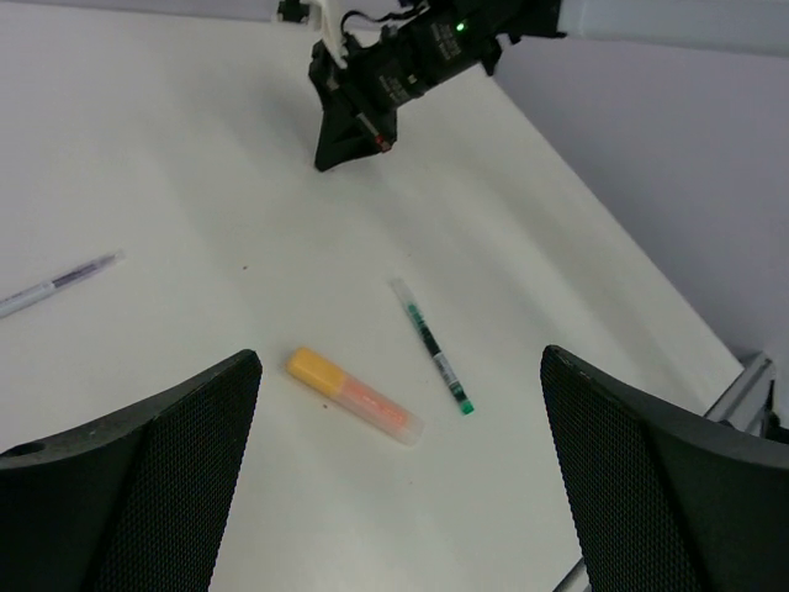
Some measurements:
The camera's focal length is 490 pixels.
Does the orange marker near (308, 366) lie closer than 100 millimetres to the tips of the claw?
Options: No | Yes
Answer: No
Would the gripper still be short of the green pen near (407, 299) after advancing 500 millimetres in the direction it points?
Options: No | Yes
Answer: No
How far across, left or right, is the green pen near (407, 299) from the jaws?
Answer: right: 8 millimetres
